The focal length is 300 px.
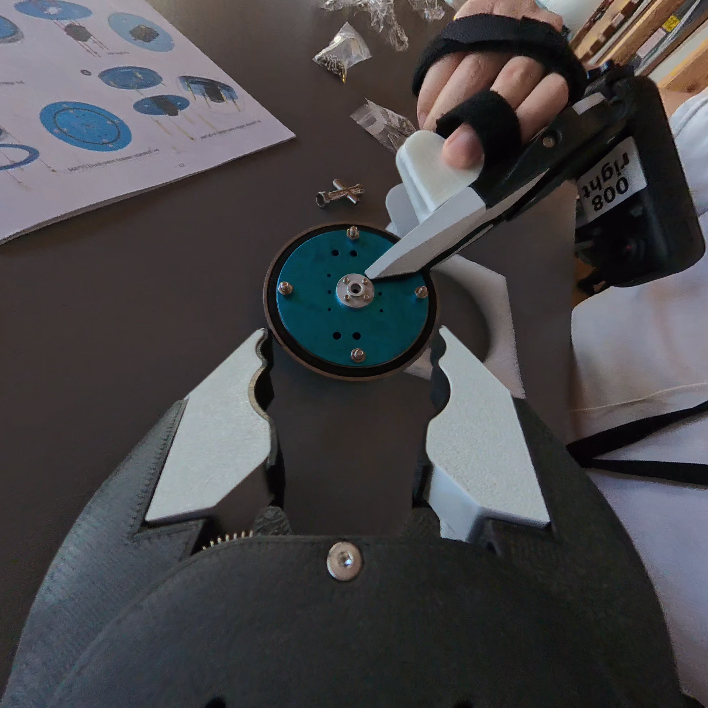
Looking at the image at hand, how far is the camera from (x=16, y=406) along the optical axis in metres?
0.11

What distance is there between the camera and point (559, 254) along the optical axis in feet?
1.20

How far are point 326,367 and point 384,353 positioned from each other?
0.03 m

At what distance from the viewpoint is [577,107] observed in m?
0.14

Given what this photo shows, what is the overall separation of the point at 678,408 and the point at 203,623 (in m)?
0.30

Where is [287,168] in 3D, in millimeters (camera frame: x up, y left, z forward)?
(141, 51, 226)

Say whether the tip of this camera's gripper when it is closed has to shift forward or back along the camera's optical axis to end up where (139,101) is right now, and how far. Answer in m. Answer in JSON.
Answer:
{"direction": "forward", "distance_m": 0.040}

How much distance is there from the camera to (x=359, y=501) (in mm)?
146

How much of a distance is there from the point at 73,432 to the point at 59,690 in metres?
0.10

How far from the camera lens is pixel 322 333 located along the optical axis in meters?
0.14

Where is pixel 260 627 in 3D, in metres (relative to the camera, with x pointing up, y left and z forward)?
(-0.040, 0.014, 0.043)

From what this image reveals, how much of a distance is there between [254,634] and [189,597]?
0.01 meters

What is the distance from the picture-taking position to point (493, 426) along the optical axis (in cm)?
8.0

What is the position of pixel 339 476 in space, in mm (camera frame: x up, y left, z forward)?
(-61, 7, 147)

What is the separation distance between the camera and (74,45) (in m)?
0.19

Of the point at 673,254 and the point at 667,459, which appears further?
the point at 667,459

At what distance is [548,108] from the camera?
14.7cm

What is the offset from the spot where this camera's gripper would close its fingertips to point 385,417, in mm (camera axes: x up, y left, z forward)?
(-51, -19, 19)

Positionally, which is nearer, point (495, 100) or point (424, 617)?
point (424, 617)

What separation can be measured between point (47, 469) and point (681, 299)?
1.320 feet

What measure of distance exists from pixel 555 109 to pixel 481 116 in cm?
4.4

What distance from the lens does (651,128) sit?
0.16 m

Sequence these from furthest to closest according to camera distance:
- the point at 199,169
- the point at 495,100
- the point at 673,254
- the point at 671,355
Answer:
the point at 671,355 > the point at 199,169 > the point at 673,254 > the point at 495,100

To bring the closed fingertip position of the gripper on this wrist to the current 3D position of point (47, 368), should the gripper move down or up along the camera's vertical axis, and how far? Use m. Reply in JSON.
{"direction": "down", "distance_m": 0.020}

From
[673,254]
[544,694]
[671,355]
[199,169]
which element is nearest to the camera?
[544,694]

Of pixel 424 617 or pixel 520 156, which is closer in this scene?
pixel 424 617

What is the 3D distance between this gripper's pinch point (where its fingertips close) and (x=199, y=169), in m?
0.15
